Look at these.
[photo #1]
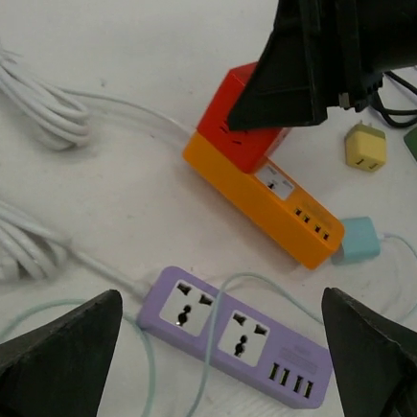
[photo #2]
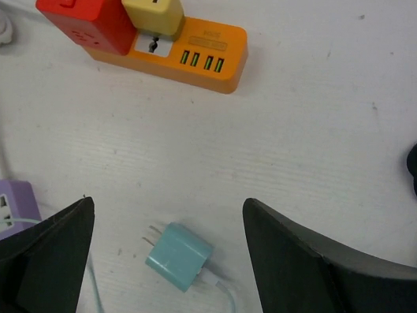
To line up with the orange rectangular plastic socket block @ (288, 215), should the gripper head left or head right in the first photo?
right

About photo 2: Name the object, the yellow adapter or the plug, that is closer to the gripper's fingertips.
plug

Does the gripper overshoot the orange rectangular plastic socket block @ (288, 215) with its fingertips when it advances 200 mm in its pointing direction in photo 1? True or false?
true

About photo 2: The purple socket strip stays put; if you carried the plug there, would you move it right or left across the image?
left

